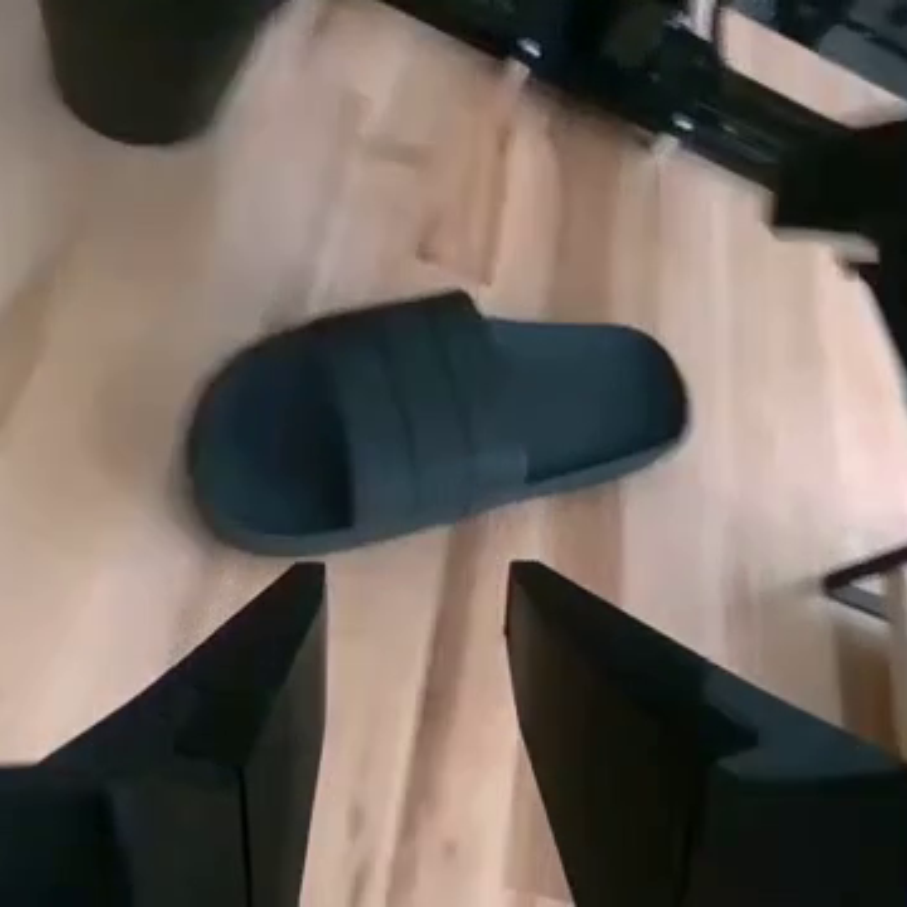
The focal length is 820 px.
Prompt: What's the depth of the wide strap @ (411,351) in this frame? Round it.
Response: 32 centimetres.

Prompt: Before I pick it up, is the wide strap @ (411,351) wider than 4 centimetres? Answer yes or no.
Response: Yes.

